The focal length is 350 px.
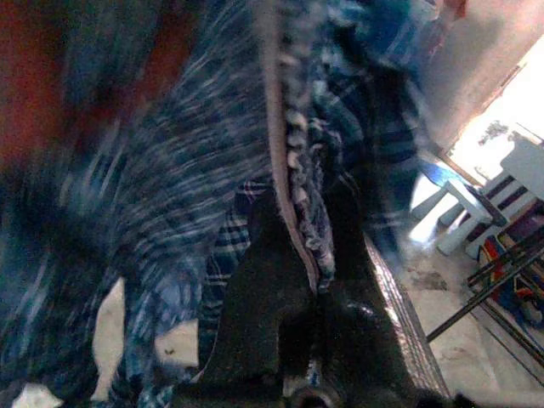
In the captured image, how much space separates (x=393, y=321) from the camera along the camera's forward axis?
0.183ft

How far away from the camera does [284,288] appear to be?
0.059 meters

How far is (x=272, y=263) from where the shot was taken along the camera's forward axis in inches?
2.46

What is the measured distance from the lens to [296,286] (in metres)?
0.060

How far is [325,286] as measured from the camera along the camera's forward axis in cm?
6.0

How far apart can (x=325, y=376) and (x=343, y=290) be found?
15 millimetres

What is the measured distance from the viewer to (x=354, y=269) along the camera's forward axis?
6.0cm

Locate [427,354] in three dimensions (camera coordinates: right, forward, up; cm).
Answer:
(2.7, 5.9, -2.6)

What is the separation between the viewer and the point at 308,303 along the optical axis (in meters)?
0.058

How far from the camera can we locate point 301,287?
6.0cm

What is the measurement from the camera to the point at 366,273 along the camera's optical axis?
60 mm

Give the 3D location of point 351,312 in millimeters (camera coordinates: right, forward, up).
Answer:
(13, 57, -18)

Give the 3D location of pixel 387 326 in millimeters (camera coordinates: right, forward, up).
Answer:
(19, 56, -20)
